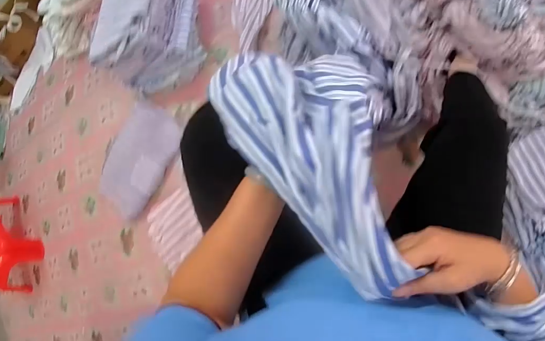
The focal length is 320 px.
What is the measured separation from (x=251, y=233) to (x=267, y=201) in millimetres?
43

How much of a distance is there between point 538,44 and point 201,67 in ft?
3.070

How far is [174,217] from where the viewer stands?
862 mm

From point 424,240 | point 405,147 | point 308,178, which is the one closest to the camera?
point 424,240

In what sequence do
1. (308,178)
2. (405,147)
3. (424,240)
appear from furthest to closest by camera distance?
(405,147) → (308,178) → (424,240)

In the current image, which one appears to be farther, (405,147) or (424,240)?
(405,147)

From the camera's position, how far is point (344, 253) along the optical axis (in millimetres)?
294

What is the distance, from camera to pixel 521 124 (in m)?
0.697

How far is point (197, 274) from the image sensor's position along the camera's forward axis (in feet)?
1.153

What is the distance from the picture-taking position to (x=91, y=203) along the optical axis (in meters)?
0.970

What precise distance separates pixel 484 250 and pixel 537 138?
600mm

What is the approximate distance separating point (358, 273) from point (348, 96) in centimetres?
19.8

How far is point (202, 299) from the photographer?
34.3 centimetres

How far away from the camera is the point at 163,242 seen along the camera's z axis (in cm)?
86.7

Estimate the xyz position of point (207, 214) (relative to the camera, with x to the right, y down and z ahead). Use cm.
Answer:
(-9.9, 6.4, 47.9)

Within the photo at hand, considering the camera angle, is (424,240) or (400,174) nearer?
(424,240)

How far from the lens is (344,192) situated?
30.1 cm

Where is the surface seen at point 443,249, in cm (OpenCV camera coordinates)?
(15.9, 7.3, 26.6)

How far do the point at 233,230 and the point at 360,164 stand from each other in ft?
0.522

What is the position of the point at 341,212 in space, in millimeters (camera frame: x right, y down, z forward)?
(65, 40, 301)

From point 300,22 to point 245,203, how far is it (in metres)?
0.535

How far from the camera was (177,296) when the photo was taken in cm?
35.2
